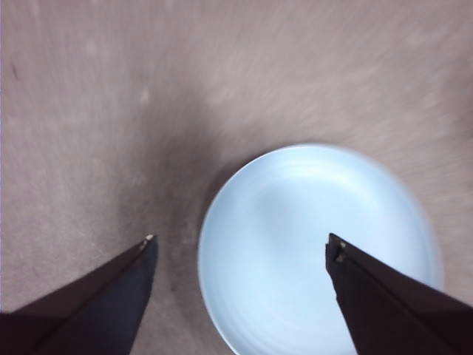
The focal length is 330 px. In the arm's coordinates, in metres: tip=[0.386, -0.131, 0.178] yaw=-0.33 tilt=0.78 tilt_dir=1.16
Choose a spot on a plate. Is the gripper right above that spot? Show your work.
Plate: at (268, 292)
Where the gripper would land: (228, 289)
Gap right in the picture ≈ 0.034 m
Gap up in the picture ≈ -0.002 m
Picture right, in the arm's axes = (cos(yaw), sin(yaw)) = (cos(-0.33), sin(-0.33)) = (0.946, -0.324)
Picture up, in the arm's axes = (-sin(yaw), cos(yaw)) = (0.324, 0.946)
Move = gap right · picture right + gap up · picture up = 0.034 · (0.946, -0.324) + (-0.002) · (0.324, 0.946) = (0.032, -0.013) m
New position = tip + move = (0.386, -0.131) + (0.032, -0.013) = (0.418, -0.144) m
Distance to move = √(0.032² + (-0.013)²) = 0.035 m
Lined up (within 0.02 m)? 0.035 ≥ 0.02, so no
